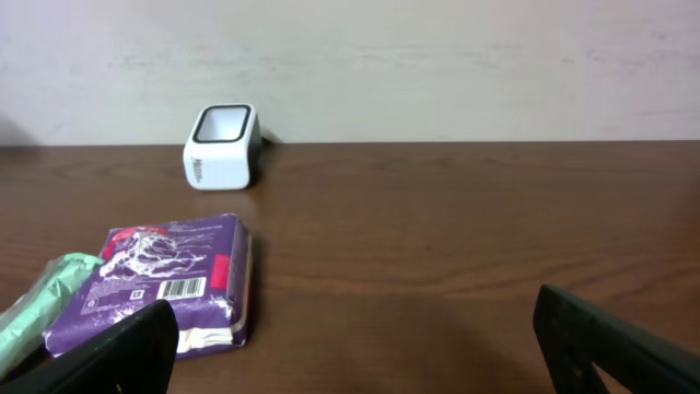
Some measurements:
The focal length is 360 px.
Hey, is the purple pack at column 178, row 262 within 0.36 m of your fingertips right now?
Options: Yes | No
Yes
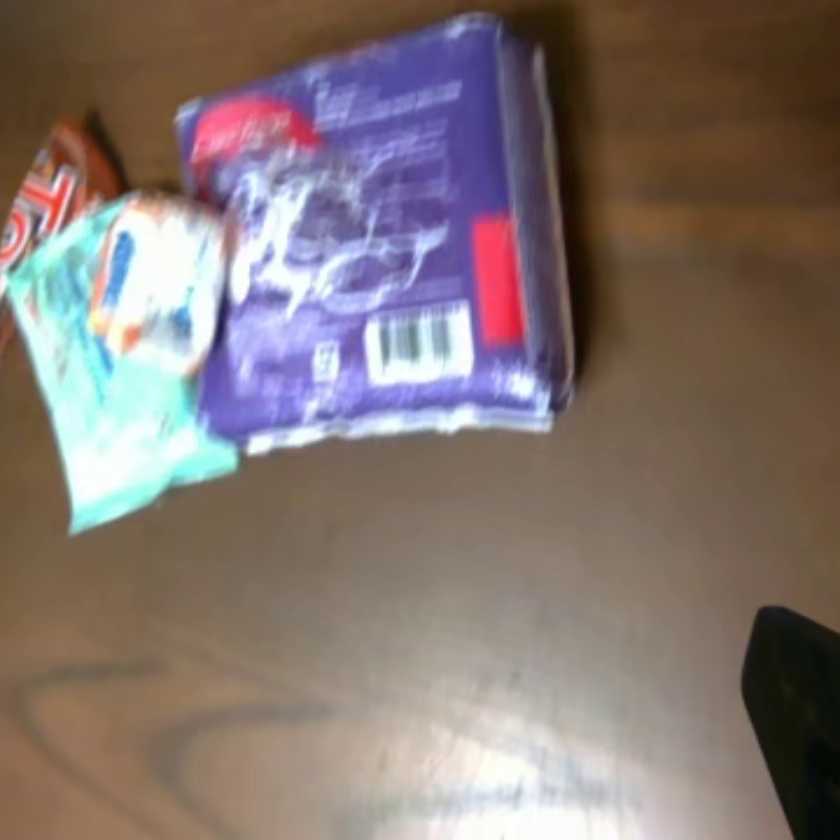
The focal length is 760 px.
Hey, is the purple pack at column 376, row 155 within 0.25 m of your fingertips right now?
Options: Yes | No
Yes
